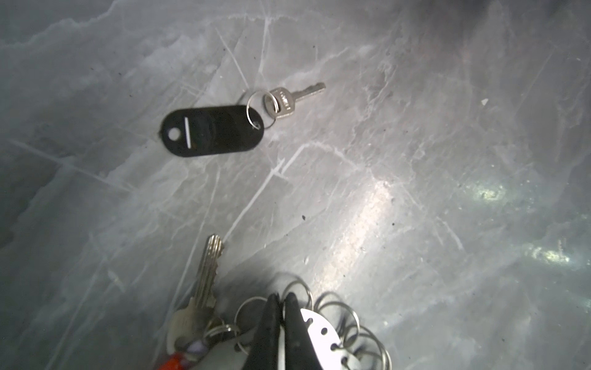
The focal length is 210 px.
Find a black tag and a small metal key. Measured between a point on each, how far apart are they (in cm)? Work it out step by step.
Black tag: pixel (214, 130), depth: about 10.2 cm
Small metal key: pixel (286, 98), depth: about 11.0 cm
Gap across the image: about 4.0 cm
Depth gap = 11.0 - 10.2 = 0.8 cm
Total distance = sqrt(gap across the image^2 + depth gap^2) = sqrt(4.0^2 + 0.8^2) = 4.1 cm
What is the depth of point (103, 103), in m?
0.096
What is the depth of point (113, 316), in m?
0.093
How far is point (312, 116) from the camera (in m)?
0.115
